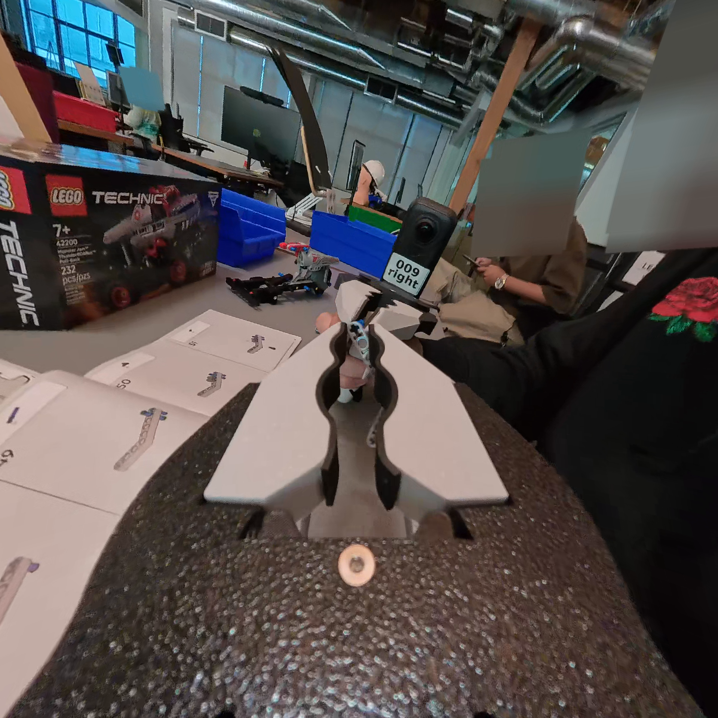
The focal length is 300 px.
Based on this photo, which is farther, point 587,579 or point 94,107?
point 94,107

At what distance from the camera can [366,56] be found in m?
4.73

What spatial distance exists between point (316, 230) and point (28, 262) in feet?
2.35

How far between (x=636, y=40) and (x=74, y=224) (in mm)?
4054

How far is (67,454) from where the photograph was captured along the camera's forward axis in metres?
0.17

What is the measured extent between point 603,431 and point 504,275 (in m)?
1.25

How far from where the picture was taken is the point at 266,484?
0.07 meters

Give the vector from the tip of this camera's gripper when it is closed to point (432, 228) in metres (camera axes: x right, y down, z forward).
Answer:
(0.065, -0.101, 0.114)

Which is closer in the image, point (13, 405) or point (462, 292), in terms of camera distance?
point (13, 405)

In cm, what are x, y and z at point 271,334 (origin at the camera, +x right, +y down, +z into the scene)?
(-11.5, -3.2, 39.3)

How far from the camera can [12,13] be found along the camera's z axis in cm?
431.7

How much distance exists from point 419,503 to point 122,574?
5.7 centimetres

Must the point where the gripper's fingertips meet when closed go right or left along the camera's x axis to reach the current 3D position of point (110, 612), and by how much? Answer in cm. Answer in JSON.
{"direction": "left", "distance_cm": 4.0}

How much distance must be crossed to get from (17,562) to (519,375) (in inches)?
17.29

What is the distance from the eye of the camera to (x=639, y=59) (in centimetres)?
244.4

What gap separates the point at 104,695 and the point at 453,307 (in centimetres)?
150.2

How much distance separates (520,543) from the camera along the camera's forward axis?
5.7 centimetres

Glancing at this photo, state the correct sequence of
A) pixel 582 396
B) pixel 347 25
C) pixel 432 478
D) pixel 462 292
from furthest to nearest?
pixel 347 25 → pixel 462 292 → pixel 582 396 → pixel 432 478

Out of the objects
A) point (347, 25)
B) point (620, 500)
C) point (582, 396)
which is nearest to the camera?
point (620, 500)

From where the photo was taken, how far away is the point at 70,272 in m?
0.27

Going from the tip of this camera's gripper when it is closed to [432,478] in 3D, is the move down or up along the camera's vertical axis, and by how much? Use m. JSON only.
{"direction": "down", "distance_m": 0.041}

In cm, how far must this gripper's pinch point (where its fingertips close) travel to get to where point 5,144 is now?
31.7

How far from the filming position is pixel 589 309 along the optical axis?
80.5cm

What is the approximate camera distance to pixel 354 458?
0.841ft

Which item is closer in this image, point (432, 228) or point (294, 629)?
point (294, 629)

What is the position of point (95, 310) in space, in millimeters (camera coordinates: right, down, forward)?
(-268, -49, 307)

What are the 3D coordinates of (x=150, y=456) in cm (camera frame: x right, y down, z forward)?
(-12.7, 6.0, 18.3)
